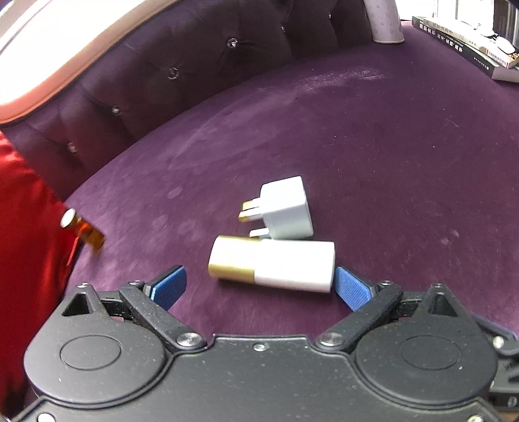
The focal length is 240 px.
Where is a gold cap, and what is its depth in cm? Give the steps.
Pixel: (233, 258)
Endpoints: (230, 279), (236, 237)
Span in the image = √((236 − 230)² + (279 − 237)²) = 42 px
Real span ≈ 2.9 cm
Depth = focal length × real span / span in the image = 240 × 2.9 / 42 = 16.6 cm
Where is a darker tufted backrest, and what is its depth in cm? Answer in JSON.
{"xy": [199, 47], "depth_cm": 27.6}
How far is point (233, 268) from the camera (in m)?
0.154
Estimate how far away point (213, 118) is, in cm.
27.7
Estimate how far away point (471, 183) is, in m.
0.154
